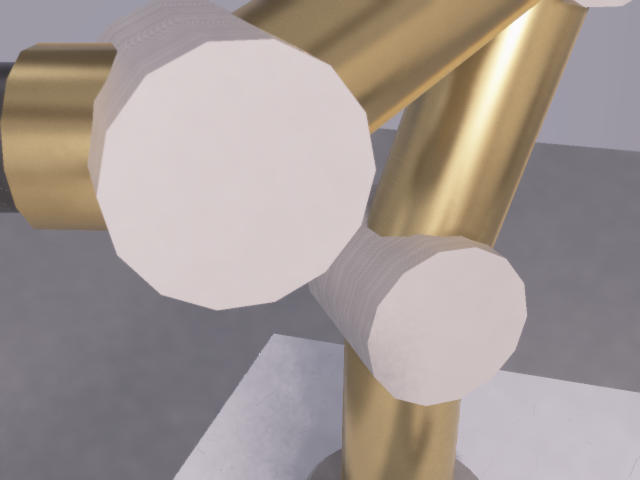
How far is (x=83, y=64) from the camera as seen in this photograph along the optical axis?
304 mm

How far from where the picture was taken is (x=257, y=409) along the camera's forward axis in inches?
28.02

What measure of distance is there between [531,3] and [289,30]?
0.491 feet

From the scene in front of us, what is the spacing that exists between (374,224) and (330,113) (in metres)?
0.193

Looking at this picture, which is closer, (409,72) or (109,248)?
(409,72)

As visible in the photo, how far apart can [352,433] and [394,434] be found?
3.4 centimetres

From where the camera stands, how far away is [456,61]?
1.223 ft

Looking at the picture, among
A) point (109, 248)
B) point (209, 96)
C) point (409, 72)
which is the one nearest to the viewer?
point (209, 96)

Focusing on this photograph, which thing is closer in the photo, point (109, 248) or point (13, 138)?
point (13, 138)

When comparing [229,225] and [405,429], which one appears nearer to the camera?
[229,225]

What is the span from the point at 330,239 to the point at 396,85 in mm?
80

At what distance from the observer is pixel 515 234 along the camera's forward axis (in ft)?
11.345

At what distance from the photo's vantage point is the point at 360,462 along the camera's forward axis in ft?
1.702

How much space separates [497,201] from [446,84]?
72 millimetres

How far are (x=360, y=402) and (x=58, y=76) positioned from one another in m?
0.287

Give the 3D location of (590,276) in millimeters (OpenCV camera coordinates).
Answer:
(1041, 140, 3089)

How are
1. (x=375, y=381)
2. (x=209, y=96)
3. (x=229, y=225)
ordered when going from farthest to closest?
1. (x=375, y=381)
2. (x=229, y=225)
3. (x=209, y=96)

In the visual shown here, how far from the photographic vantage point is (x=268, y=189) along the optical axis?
287mm

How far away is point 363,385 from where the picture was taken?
495 millimetres

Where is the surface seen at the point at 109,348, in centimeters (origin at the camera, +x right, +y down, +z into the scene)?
(-67.5, 34.8, 257.4)

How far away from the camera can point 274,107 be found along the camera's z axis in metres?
0.276

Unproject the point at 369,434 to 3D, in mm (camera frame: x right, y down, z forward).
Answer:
(31, 123, 506)

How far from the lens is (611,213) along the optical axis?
3.694m
